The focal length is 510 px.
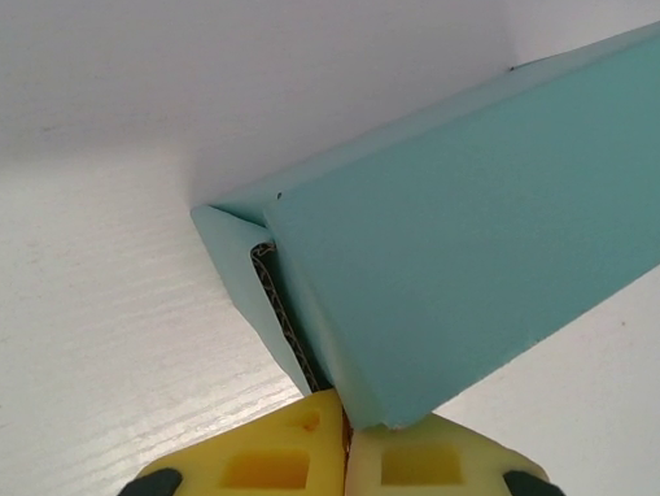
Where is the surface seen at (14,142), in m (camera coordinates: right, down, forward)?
(-0.095, -0.032, 0.153)

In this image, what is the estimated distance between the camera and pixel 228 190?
0.18 m

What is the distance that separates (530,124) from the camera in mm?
84

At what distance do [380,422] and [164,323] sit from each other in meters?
0.12

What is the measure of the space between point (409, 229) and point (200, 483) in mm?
44

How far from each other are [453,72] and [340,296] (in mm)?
161

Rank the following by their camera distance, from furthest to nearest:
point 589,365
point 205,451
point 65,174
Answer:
point 589,365 → point 65,174 → point 205,451

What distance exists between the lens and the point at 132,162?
0.17 metres

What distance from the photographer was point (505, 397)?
237 millimetres

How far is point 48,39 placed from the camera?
0.498 ft

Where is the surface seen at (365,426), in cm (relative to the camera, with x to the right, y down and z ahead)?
(0.5, 2.6, 7.5)

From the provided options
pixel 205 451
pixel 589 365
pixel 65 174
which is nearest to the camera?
pixel 205 451

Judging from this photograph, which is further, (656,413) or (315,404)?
(656,413)

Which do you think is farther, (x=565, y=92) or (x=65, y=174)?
(x=65, y=174)

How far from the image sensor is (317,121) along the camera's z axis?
0.610 feet

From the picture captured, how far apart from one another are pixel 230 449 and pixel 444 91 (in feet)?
0.56

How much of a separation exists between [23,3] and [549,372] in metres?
0.26

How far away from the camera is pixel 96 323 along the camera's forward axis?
0.17 m

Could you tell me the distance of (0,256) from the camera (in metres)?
0.16

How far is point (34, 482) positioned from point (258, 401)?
7.6 cm

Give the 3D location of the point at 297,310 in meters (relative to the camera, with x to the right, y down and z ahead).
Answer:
(-0.005, 0.010, 0.085)

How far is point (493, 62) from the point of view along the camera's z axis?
0.687ft
